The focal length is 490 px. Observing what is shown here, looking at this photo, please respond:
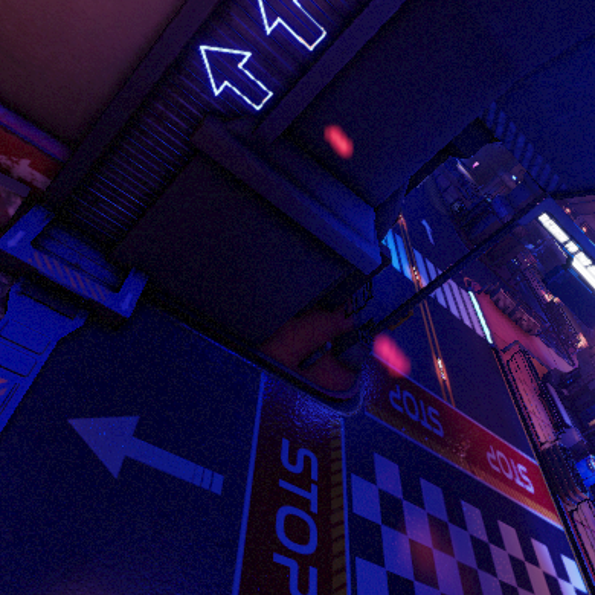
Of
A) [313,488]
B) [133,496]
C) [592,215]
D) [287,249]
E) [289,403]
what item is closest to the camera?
[133,496]

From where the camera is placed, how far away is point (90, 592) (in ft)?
24.6

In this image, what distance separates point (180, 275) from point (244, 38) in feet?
16.6

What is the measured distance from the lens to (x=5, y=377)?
8237 mm

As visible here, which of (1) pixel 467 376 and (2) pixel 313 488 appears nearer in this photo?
(2) pixel 313 488

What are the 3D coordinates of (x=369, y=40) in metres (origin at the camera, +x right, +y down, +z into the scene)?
(1.26, -4.49, 7.90)

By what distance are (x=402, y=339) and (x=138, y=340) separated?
1079cm

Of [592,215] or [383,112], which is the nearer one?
[383,112]

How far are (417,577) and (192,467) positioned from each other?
6022 millimetres

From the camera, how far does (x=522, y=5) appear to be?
23.2 feet

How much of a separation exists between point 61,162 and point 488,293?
27.3 metres

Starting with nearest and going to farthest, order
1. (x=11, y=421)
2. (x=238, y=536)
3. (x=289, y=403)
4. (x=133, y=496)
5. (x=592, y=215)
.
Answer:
(x=11, y=421)
(x=133, y=496)
(x=238, y=536)
(x=289, y=403)
(x=592, y=215)

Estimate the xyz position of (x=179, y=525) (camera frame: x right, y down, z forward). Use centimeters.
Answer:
(-182, 359, 879)

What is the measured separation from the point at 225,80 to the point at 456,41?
13.7 ft

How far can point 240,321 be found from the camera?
11659mm

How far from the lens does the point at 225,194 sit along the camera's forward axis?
31.3 feet

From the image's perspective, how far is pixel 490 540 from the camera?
14.5 m

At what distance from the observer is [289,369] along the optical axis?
12610 mm

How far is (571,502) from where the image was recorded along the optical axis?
1910cm

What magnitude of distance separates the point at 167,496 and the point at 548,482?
16763 millimetres

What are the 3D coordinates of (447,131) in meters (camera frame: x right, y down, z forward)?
(2.93, -3.24, 8.88)

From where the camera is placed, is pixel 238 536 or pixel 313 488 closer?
pixel 238 536

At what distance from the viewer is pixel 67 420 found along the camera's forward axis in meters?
8.57
